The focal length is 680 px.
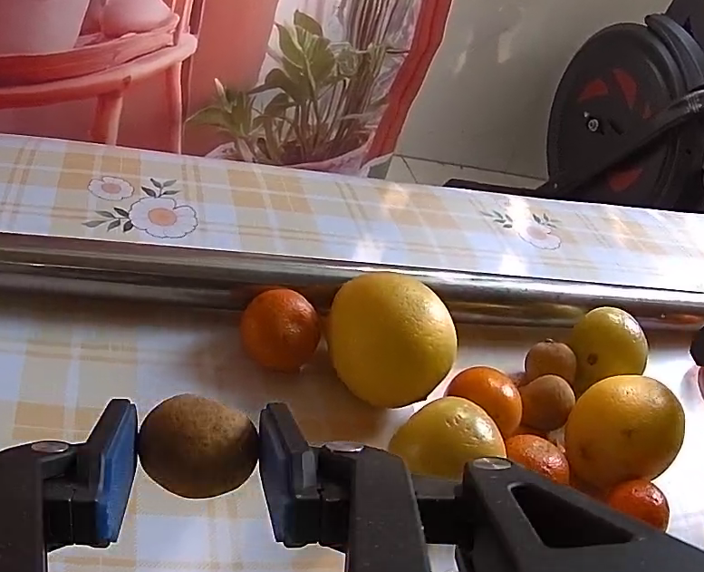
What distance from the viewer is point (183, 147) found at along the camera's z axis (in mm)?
779

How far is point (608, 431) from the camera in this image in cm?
28.5

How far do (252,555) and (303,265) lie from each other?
0.142m

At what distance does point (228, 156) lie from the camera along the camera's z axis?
0.863 m

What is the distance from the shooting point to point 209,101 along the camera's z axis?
0.771m

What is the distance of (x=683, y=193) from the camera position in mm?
1148

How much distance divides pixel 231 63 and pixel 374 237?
1.446 ft

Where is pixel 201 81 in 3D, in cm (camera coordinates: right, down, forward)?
(-16.7, -23.5, 73.9)

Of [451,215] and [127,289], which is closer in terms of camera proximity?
[127,289]

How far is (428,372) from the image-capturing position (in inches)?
11.17

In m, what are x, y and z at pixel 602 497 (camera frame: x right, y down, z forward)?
(0.117, 0.093, 0.281)

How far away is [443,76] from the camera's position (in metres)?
1.493

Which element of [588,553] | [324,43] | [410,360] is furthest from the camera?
[324,43]

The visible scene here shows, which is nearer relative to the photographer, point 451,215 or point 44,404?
point 44,404

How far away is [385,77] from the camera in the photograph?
0.982 m

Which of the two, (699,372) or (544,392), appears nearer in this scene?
(544,392)

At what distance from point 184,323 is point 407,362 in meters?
0.106

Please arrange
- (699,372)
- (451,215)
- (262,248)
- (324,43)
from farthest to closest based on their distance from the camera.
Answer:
(324,43)
(451,215)
(699,372)
(262,248)

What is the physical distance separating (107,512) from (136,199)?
0.304 meters

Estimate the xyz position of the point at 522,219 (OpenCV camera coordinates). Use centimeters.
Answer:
(13.0, -4.8, 50.2)

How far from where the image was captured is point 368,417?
30.1 cm

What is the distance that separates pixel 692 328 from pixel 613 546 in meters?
0.414
